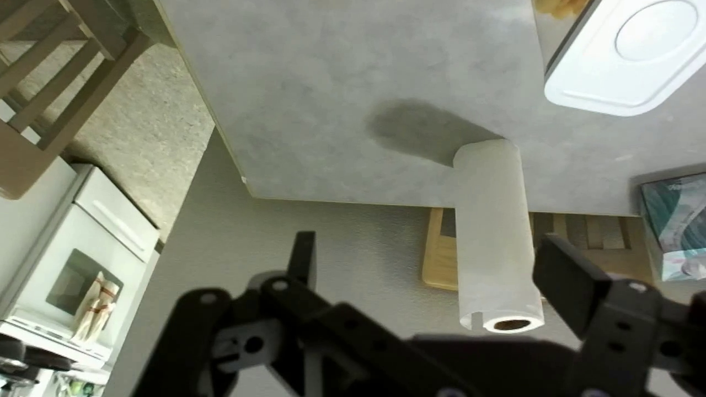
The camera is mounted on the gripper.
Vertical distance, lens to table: 46.7 centimetres.
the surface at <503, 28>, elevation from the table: 0.0 centimetres.
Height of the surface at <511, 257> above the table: 20.6 centimetres.
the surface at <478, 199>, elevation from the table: 11.0 centimetres.
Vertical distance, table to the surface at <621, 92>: 16.1 centimetres.
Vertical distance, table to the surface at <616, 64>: 16.3 centimetres.
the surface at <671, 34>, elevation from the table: 16.4 centimetres.
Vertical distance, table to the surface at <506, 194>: 10.4 centimetres.
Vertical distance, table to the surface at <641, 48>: 16.4 centimetres.
